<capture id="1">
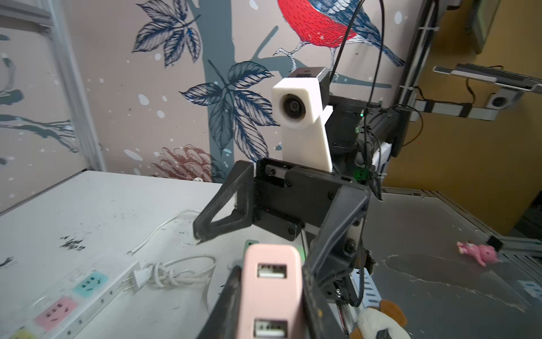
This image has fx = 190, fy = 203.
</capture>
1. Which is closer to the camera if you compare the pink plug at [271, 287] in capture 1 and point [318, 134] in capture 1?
pink plug at [271, 287] in capture 1
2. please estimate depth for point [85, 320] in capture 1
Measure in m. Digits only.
0.27
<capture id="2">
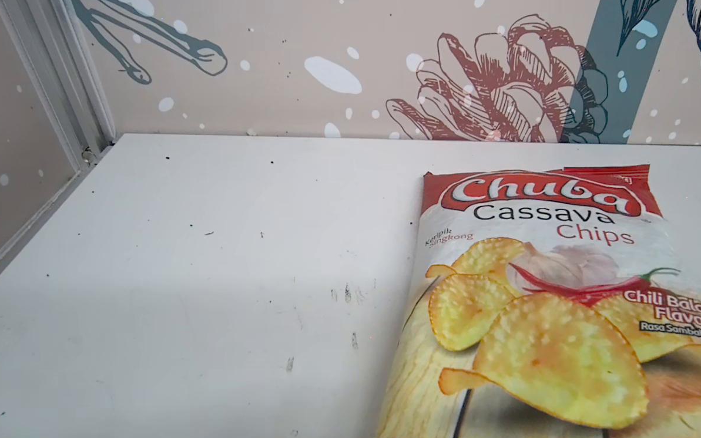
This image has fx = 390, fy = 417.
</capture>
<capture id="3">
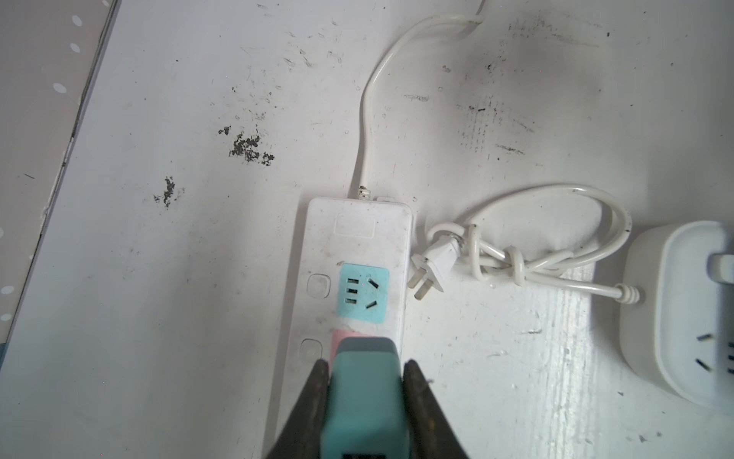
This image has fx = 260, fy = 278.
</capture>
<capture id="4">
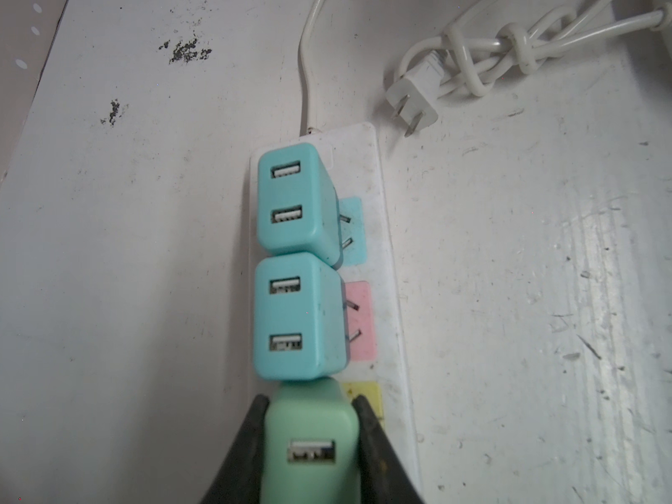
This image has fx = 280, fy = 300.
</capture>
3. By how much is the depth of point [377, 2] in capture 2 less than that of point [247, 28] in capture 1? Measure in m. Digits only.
0.09
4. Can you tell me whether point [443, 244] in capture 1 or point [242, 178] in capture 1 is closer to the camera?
point [242, 178] in capture 1
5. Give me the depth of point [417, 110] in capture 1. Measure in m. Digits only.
0.59
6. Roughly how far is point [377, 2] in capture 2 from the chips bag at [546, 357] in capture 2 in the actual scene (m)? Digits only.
0.36
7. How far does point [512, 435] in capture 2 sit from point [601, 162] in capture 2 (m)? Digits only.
0.35
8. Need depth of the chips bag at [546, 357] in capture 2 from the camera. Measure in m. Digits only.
0.18
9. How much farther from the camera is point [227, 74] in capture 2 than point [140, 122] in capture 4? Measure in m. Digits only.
0.21
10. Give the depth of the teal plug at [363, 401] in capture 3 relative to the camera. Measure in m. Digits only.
0.08
